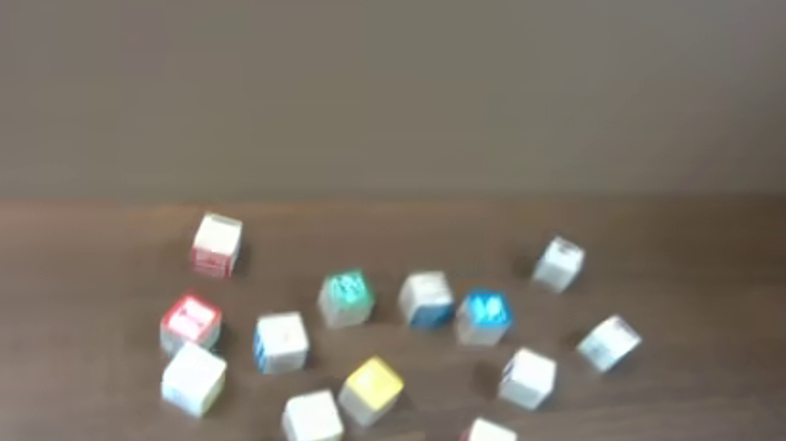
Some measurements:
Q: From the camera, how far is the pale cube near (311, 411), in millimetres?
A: Approximately 401 mm
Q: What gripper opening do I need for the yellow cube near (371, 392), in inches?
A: Approximately 1.7 in
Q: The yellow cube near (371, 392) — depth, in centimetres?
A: Approximately 41.9 cm
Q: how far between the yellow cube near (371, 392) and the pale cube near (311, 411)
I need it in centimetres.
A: Approximately 4.4 cm
